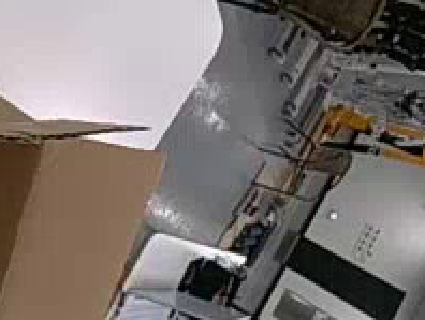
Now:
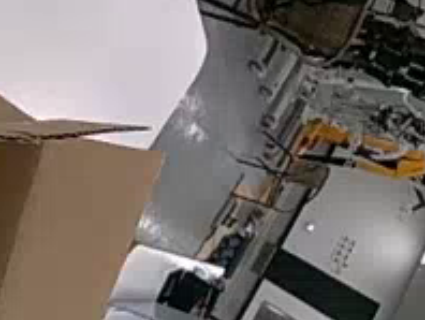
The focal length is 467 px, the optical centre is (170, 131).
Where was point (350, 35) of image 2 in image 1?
[373, 18]
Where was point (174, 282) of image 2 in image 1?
[195, 270]
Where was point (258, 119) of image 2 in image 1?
[279, 106]
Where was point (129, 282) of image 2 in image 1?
[149, 271]
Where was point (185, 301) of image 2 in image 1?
[206, 289]
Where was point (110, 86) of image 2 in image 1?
[123, 69]
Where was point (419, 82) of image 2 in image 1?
out of view
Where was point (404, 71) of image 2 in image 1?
out of view
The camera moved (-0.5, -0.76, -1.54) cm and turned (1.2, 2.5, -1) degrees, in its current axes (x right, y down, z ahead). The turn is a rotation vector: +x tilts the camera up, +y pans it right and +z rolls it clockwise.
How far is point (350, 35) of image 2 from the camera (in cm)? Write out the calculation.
Same point in image 1: (373, 18)
Lens distortion: small
With the camera's turn undone = (373, 18) rotated by (-1.2, -2.5, 1) degrees = (350, 34)
Disparity in y = 34 − 35 = -1 px, too small to triangulate
Depth ≈ 199.1 cm
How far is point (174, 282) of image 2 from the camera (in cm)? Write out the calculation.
Same point in image 1: (195, 270)
Lens distortion: small
With the camera's turn undone = (195, 270) rotated by (-1.2, -2.5, 1) degrees = (172, 281)
Disparity in x = 172 − 174 = -2 px, too small to triangulate
Depth ≈ 147.4 cm
